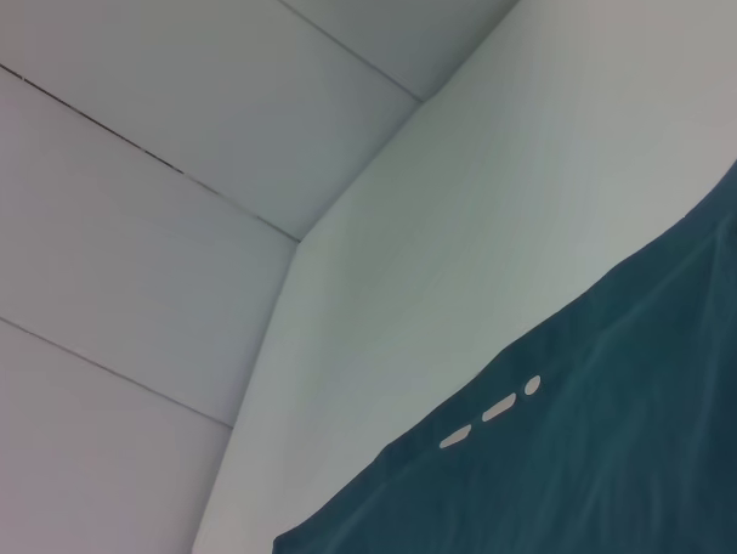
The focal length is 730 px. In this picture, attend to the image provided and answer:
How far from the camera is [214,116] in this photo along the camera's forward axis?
1.140 metres

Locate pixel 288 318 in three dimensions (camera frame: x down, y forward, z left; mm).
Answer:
(65, 1135, 123)

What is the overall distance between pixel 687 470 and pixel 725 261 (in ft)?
0.349

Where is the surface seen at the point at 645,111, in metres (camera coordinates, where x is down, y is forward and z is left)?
(-0.119, 0.527, -0.198)

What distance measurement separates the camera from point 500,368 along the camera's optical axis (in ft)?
1.706

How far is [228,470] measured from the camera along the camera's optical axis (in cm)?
99.8

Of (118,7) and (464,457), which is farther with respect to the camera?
(118,7)

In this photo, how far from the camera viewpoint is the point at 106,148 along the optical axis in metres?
1.203

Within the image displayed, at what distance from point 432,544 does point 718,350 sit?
8.96 inches

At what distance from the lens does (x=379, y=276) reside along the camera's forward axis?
2.806 feet

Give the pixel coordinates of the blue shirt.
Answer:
(593, 482)

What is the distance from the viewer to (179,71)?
1.092 m

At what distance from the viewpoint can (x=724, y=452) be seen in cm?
32.0

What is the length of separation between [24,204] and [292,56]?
445 mm

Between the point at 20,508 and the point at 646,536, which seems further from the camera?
the point at 20,508

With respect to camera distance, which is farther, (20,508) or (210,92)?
(210,92)

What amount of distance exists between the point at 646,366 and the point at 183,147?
0.952 m

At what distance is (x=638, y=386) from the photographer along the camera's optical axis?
1.279 ft
